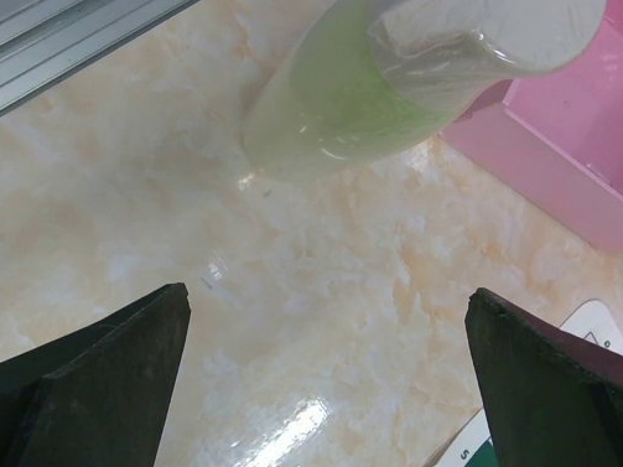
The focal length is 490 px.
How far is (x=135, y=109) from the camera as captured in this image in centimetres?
25.7

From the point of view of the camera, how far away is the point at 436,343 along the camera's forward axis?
1.015 ft

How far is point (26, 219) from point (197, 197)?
3.33 inches

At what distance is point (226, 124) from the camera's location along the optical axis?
270 mm

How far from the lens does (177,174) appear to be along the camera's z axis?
0.864 ft

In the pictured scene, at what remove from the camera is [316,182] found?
11.25 inches

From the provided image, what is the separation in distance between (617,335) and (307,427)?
0.244 m

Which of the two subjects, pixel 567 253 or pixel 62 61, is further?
pixel 567 253

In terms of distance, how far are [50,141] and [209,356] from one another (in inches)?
5.48

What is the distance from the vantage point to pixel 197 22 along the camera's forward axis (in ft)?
0.871

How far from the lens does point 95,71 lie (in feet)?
0.826

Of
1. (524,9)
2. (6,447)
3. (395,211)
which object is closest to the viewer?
(6,447)

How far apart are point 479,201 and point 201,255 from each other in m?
0.182

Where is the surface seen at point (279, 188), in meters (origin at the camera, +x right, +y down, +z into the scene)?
(-0.018, -0.026, 0.280)

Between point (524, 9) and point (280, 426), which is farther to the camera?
point (280, 426)

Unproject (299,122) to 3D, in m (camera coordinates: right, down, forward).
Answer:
(-0.005, -0.044, 0.194)

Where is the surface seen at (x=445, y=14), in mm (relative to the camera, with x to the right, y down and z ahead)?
(29, -48, 105)

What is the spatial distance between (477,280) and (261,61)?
7.61 inches

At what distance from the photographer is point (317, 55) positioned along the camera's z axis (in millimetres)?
164

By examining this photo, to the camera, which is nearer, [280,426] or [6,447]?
[6,447]

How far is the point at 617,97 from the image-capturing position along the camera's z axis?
1.130ft

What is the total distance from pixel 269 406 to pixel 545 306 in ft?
0.664

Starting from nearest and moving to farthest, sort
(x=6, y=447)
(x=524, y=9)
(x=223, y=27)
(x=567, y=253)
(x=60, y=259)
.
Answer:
(x=6, y=447) < (x=524, y=9) < (x=60, y=259) < (x=223, y=27) < (x=567, y=253)
